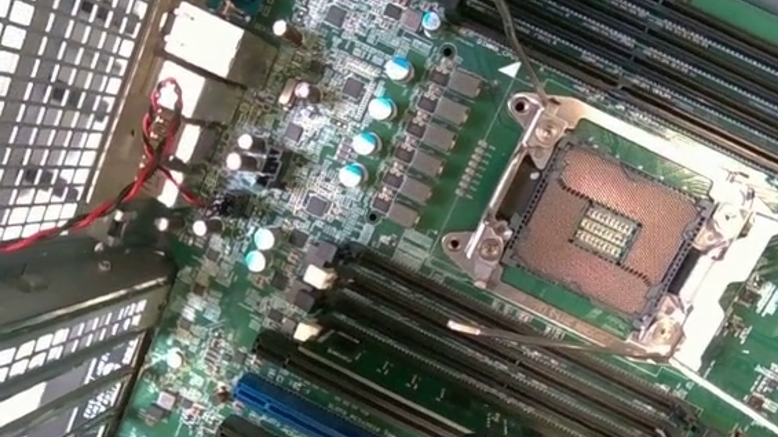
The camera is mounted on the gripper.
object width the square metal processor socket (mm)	59
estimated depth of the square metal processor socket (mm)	199
